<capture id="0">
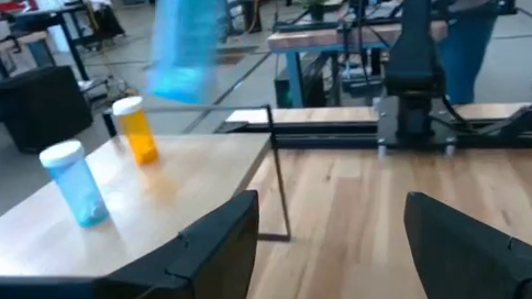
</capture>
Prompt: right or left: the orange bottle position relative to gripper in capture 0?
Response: Left.

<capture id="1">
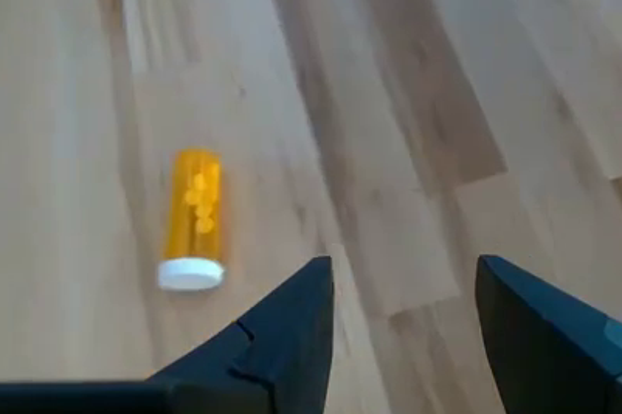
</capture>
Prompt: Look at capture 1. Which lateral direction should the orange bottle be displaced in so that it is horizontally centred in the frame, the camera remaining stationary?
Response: Right.

